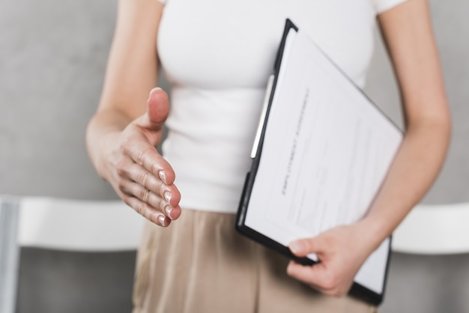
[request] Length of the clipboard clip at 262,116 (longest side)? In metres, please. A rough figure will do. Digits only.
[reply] 0.09
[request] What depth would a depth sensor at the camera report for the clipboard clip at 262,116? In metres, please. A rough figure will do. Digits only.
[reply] 0.83
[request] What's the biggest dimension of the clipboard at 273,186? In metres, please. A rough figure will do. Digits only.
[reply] 0.30
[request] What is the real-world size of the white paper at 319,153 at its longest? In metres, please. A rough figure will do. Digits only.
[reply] 0.28
